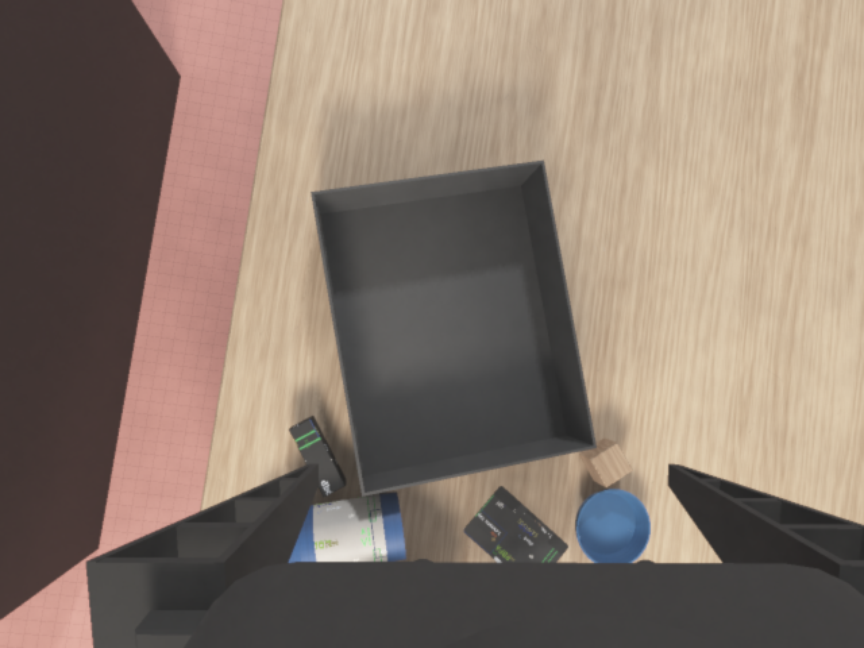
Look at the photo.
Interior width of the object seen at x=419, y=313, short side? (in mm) 188 mm.
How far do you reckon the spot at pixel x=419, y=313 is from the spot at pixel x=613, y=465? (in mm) 219 mm.
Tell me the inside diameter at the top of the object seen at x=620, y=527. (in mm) 66 mm.
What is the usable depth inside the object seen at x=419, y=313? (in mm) 63 mm.
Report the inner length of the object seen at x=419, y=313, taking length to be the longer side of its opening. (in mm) 236 mm.
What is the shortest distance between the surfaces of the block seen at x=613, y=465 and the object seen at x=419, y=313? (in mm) 19 mm.
